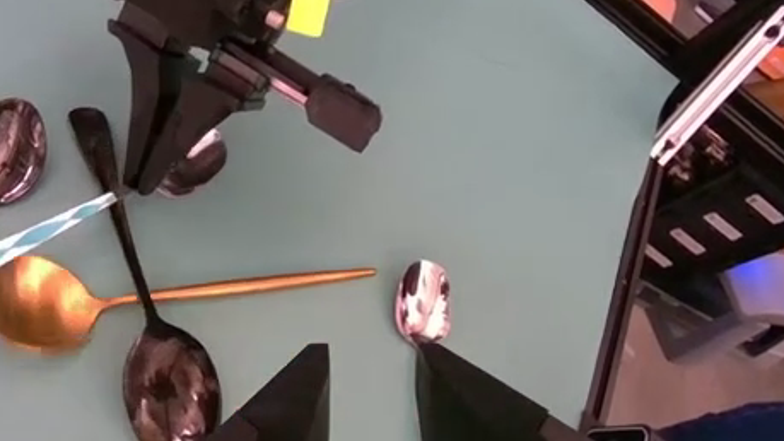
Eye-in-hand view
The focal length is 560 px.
Input: distance left right from fingers to the gold spoon located at (41, 305)?
1: 132 mm left
2: 132 mm right
Output: 1
Input: What lateral offset do the fingertips have to make up to be aligned with the pale striped handle located at (7, 255)?
1: 152 mm left
2: 152 mm right
Output: 1
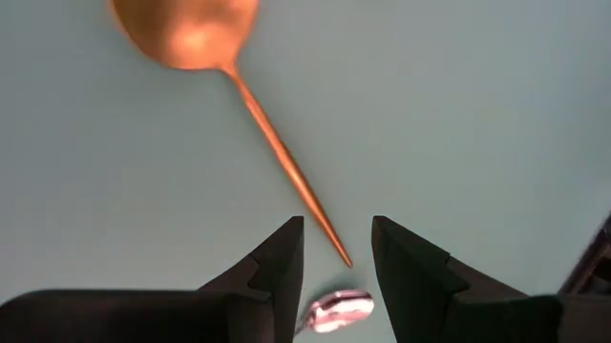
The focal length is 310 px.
Input: distance left right from fingers to the copper spoon located at (250, 104)?
1: 36 mm left
2: 36 mm right
Output: 1
